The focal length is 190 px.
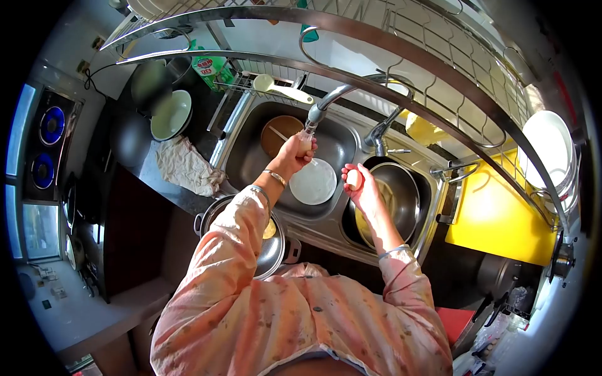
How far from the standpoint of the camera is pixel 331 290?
0.317 m

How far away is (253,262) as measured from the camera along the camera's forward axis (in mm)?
307

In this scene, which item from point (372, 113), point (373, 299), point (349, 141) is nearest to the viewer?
point (373, 299)

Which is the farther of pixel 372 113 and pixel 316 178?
pixel 316 178

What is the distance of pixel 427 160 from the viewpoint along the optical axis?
56.9cm

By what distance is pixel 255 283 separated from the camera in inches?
13.06

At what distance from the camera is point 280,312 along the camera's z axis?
0.225 m

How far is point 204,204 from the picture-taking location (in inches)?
24.20

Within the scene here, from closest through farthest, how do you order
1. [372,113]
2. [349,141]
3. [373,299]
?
[373,299], [372,113], [349,141]

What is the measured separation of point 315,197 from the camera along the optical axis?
74.5 centimetres

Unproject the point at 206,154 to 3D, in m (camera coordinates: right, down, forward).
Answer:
(-0.333, -0.124, 0.610)

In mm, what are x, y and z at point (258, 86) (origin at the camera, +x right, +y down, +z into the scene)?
(-118, -284, 465)

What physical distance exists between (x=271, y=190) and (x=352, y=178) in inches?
8.32

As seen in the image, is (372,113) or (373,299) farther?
(372,113)

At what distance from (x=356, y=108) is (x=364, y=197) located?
334 millimetres

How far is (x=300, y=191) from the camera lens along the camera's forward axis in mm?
738

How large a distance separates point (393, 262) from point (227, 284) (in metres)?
0.329

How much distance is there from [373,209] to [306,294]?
0.785 feet

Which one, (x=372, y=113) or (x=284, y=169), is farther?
(x=372, y=113)

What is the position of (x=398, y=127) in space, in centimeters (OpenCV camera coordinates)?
(34.3, -21.8, 58.9)

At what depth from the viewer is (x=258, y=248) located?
0.341 m

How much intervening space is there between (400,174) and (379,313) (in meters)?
0.513

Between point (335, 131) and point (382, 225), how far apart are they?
0.438 meters
